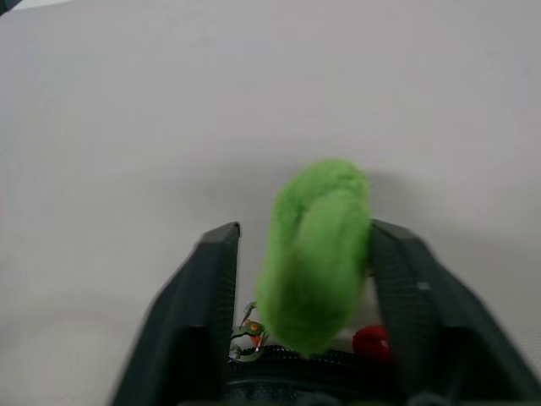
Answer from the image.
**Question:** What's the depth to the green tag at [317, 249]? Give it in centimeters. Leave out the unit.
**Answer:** 8.9

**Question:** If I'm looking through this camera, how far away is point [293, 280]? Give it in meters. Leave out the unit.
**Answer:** 0.090

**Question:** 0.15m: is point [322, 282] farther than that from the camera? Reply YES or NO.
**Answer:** NO

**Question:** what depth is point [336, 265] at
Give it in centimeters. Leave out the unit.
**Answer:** 8.7

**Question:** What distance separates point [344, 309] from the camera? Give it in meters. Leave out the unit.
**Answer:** 0.088

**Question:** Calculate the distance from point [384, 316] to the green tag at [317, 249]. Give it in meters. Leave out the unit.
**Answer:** 0.023

